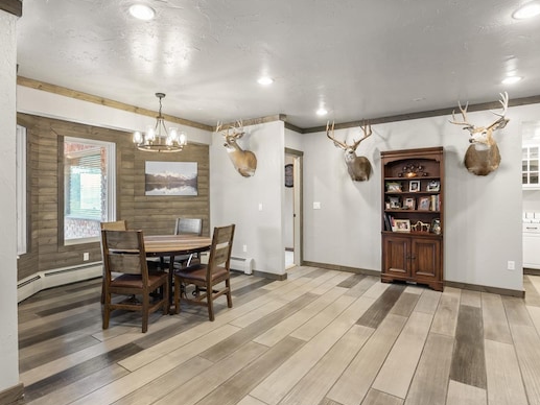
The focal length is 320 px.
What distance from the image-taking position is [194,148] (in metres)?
5.82

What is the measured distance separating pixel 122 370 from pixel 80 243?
2.82 meters

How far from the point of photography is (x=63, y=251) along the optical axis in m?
4.32

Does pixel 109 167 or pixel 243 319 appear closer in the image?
pixel 243 319

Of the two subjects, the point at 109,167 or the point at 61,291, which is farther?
the point at 109,167

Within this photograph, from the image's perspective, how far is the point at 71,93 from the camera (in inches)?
152

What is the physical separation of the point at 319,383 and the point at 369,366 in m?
0.49

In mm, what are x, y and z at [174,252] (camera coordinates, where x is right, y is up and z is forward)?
(-1002, -519, 3287)

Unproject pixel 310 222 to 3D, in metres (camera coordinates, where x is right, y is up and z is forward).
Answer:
(0.75, -0.38, 6.06)

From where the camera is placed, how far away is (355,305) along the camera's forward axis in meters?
3.97

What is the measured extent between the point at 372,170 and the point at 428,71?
2.17m

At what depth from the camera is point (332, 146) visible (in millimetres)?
5795

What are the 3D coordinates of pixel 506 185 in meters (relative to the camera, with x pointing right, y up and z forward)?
(3.17, 0.24, 4.50)

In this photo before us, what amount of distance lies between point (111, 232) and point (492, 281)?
4.94 meters

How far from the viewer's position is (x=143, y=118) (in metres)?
4.79

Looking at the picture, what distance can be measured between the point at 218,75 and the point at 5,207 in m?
2.33

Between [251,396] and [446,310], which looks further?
[446,310]

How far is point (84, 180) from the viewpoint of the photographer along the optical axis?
460cm

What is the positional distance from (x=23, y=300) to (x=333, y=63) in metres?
4.44

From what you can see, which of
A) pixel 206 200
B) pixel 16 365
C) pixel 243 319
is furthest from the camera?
pixel 206 200

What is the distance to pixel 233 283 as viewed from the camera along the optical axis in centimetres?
485

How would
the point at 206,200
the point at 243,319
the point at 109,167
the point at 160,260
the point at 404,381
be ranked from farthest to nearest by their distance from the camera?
the point at 206,200, the point at 109,167, the point at 160,260, the point at 243,319, the point at 404,381

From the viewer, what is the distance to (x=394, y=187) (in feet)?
16.8
